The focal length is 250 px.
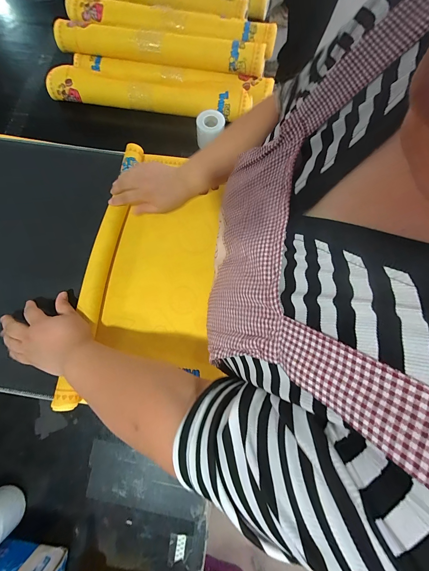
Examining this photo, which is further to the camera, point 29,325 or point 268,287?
point 29,325

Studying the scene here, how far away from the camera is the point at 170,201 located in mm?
445

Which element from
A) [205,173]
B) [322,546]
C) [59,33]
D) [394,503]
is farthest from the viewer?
[59,33]

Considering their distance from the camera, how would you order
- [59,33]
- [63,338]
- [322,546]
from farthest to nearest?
[59,33], [63,338], [322,546]

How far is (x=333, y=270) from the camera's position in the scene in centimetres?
17.3

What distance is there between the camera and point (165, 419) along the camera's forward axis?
10.94 inches

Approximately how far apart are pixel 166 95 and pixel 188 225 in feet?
1.14

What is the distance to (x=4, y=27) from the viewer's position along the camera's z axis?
0.64m

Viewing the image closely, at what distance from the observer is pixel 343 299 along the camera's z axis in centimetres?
16.1

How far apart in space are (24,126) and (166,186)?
507mm

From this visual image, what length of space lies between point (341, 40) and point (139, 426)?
0.45 metres

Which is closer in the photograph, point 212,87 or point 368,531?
point 368,531

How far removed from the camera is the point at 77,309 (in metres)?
0.43

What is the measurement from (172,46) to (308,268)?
0.68 m

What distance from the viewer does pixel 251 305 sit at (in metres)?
0.22

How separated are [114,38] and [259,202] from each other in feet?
2.16

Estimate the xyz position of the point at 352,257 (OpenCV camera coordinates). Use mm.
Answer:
(88, -20, 165)

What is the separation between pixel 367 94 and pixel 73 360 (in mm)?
442

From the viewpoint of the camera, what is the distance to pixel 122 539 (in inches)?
17.64

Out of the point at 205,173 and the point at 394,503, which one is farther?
the point at 205,173

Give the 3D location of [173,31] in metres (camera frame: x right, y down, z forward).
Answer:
(-0.096, -0.604, 0.516)

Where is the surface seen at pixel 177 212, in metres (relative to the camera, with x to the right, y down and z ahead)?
(-0.078, -0.154, 0.495)

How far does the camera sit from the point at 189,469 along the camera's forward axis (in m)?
0.25
